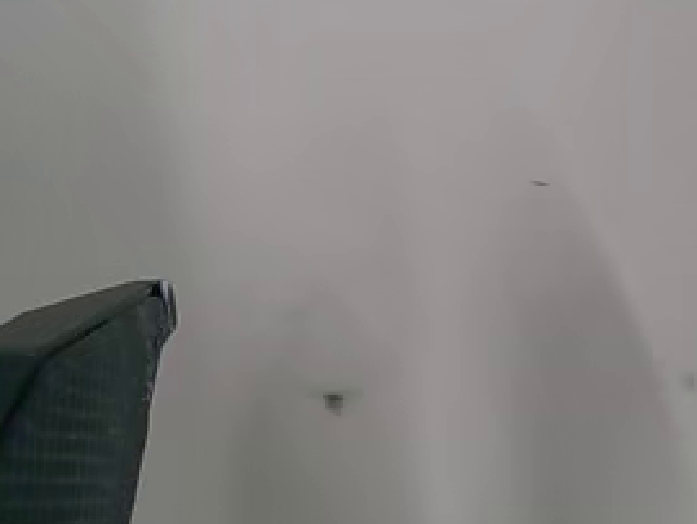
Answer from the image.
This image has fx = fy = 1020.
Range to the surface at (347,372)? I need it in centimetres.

15.8

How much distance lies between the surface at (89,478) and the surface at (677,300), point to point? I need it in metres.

0.110

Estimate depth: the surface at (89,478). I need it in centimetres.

8.4

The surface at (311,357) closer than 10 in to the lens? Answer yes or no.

yes

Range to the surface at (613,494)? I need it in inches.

5.8

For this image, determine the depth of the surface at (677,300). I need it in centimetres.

16.4

